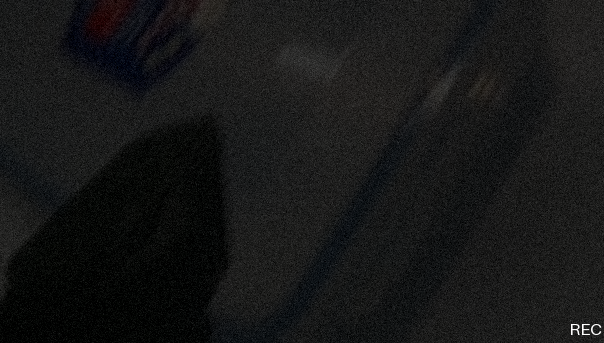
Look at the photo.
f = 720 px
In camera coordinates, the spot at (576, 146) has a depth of 20.3 centimeters.
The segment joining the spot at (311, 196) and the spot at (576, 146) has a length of 9.2 centimeters.
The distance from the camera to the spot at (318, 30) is 17.1 centimeters.
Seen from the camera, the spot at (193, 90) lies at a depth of 18.2 centimeters.
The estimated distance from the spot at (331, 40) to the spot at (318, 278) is 5.6 centimeters.
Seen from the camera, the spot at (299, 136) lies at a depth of 16.3 centimeters.
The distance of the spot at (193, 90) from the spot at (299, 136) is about 3.4 centimeters.
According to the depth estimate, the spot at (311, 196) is 15.6 centimeters from the camera.
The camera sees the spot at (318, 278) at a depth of 15.0 centimeters.
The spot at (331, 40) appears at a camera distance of 16.9 centimeters.
